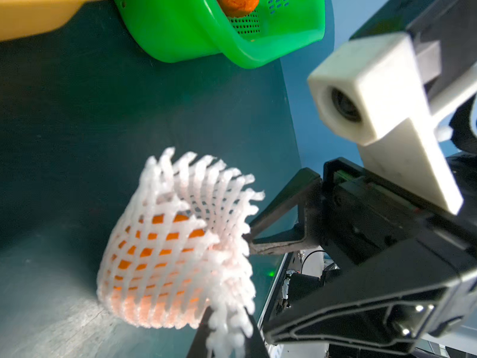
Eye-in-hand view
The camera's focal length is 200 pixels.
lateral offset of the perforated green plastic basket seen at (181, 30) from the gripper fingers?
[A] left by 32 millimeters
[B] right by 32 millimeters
[A]

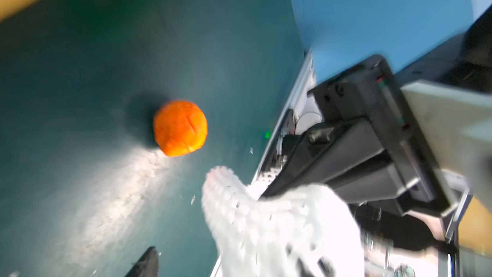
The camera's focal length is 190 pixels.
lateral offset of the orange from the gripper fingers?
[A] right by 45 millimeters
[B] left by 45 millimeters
[B]

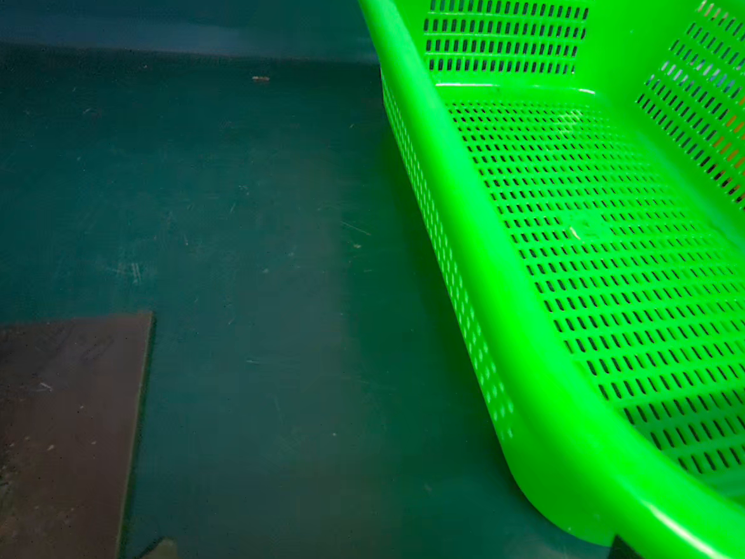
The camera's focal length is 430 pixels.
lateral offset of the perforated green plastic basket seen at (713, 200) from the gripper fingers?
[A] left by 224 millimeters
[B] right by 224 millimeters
[B]

